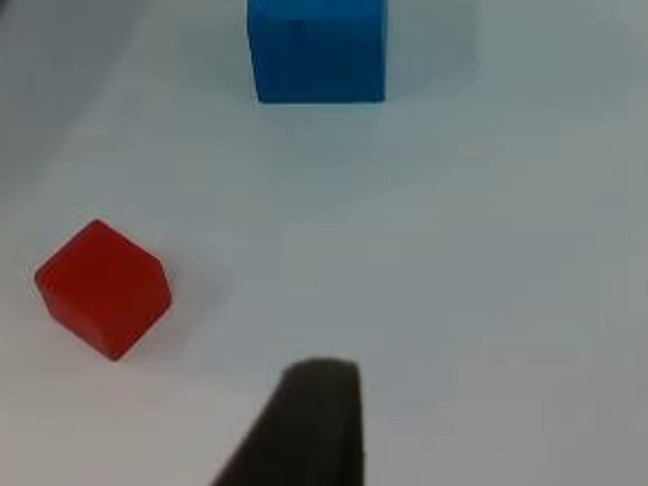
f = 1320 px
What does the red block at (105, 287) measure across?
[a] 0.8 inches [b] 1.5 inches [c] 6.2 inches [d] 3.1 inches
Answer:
b
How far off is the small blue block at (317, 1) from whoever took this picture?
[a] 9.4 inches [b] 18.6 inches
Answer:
b
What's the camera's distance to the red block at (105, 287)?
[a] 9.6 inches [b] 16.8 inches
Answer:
b
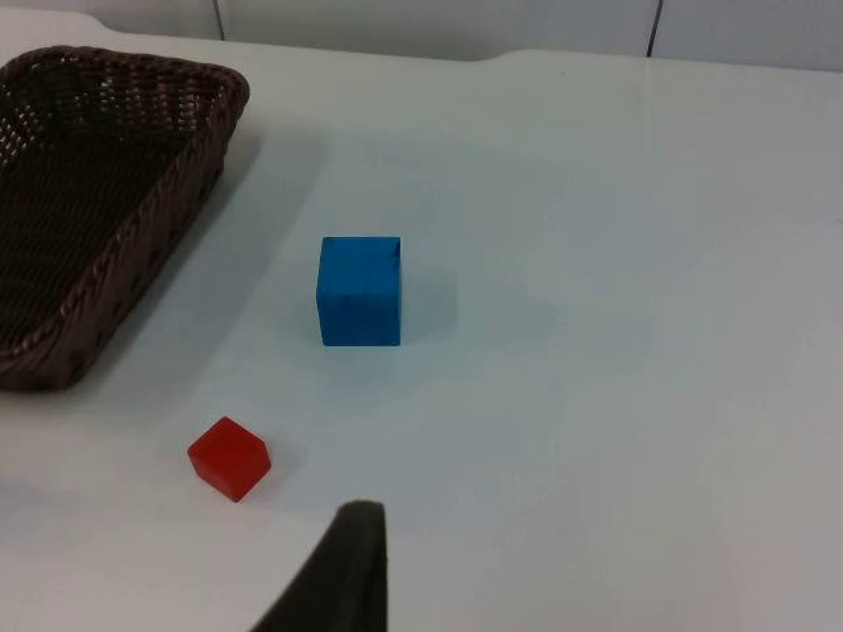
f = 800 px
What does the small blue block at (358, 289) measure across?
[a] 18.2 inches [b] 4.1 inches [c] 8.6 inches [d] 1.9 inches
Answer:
d
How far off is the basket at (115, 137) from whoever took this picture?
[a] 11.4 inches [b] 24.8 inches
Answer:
b
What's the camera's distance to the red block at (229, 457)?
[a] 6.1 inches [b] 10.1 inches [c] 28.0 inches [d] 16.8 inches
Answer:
d
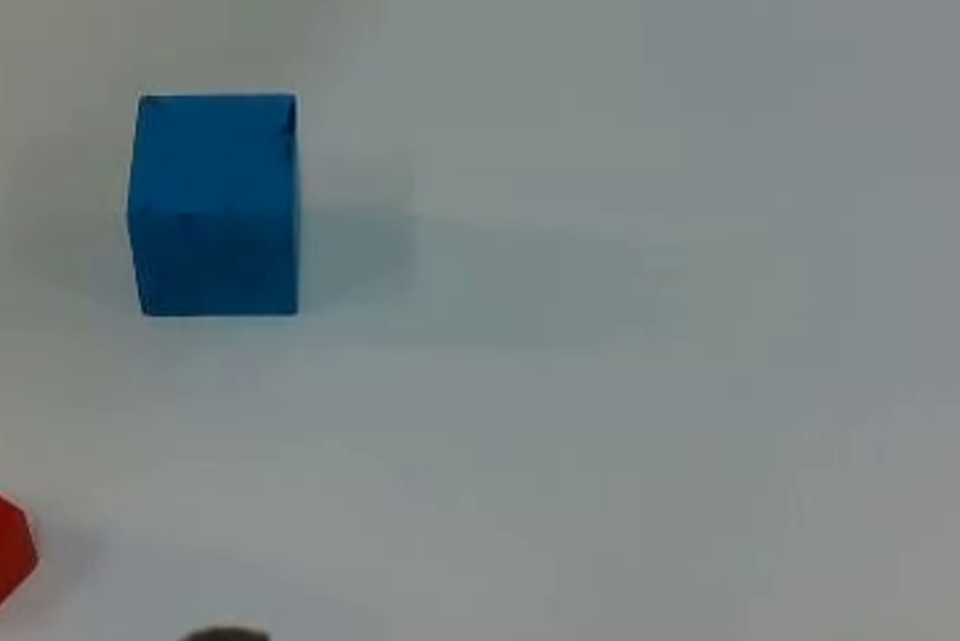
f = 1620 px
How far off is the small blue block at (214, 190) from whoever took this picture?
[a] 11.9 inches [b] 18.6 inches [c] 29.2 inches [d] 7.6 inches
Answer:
b
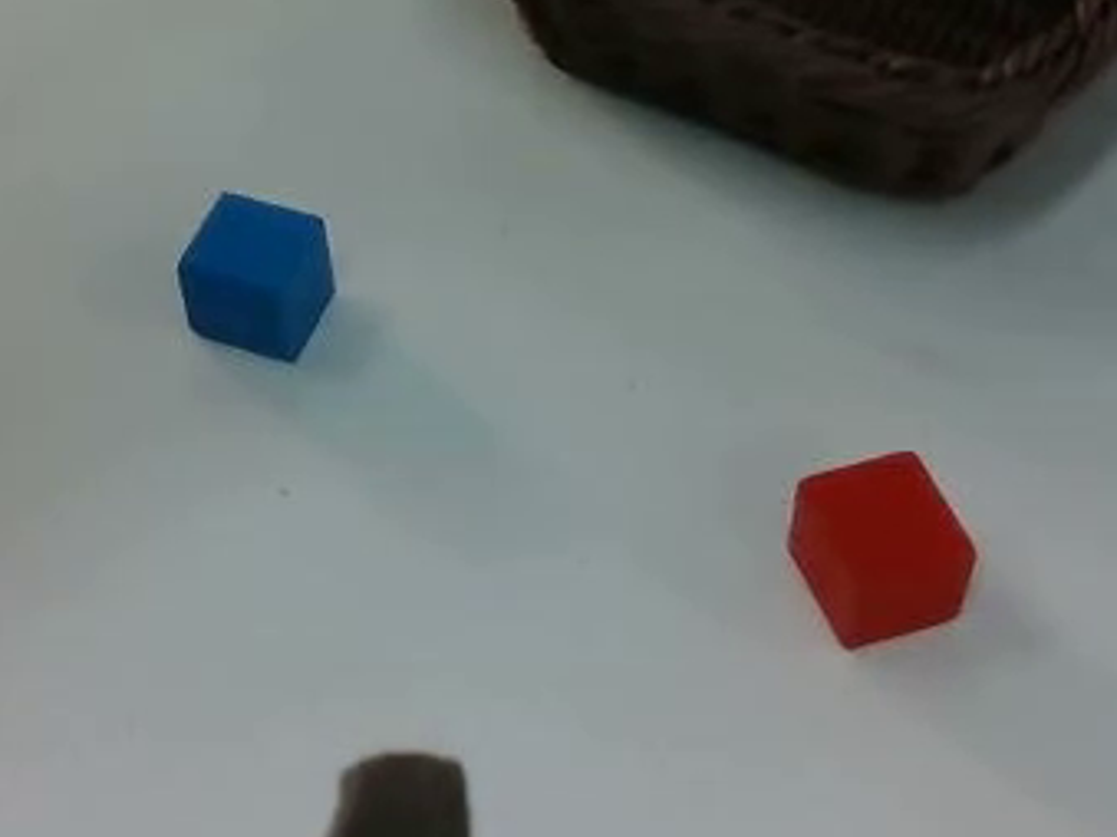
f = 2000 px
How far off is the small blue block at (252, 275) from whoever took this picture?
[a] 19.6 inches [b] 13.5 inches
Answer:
a
